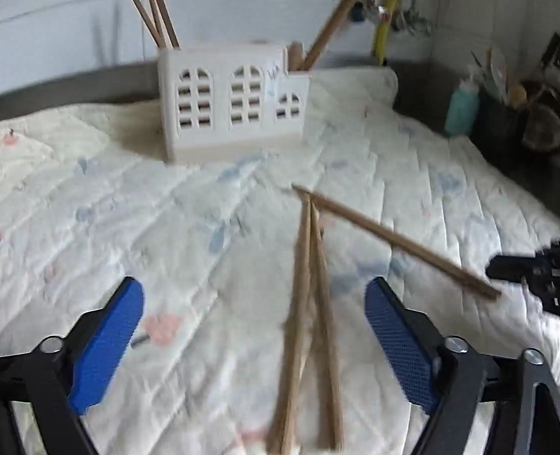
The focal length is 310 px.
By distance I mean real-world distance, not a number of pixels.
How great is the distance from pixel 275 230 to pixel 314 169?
130mm

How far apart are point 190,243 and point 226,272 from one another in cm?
4.5

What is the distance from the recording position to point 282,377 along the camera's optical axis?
0.17 metres

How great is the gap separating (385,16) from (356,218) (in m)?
0.39

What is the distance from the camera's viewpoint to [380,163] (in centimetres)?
40.5

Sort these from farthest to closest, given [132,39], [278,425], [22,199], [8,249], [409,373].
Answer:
1. [132,39]
2. [22,199]
3. [8,249]
4. [278,425]
5. [409,373]

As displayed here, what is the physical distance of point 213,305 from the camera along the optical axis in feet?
0.69

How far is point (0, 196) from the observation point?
271 millimetres

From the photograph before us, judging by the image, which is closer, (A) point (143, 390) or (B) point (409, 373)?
(B) point (409, 373)

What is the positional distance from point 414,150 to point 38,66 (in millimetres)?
587

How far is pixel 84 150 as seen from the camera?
359 mm

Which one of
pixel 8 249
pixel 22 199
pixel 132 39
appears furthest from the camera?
pixel 132 39

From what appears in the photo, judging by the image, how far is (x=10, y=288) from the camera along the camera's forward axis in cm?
18.3

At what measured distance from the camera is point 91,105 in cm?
34.0

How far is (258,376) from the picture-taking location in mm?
174

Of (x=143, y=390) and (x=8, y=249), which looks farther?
(x=8, y=249)

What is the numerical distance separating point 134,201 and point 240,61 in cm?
19.2

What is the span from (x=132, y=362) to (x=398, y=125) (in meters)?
0.56

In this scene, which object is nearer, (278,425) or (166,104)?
(278,425)

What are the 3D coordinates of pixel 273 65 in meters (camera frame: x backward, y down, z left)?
(-0.328, -0.189, 0.005)

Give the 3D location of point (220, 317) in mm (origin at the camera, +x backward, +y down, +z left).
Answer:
(-204, 63, 40)

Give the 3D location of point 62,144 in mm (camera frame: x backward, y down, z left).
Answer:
(-341, -109, 301)

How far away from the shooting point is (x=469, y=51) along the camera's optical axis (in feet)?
1.71
